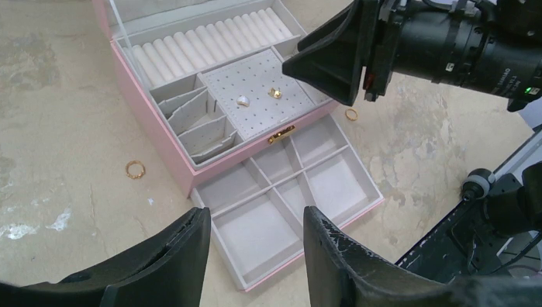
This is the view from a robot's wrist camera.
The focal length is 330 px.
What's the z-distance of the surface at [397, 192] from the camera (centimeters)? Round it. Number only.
49

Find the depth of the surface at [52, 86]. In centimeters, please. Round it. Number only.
39

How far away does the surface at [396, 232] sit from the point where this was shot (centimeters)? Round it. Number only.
46

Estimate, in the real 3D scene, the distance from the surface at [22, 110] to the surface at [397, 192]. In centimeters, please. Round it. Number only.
49

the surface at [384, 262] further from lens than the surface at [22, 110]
no

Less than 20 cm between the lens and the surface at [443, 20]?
no

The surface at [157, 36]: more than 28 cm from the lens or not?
yes

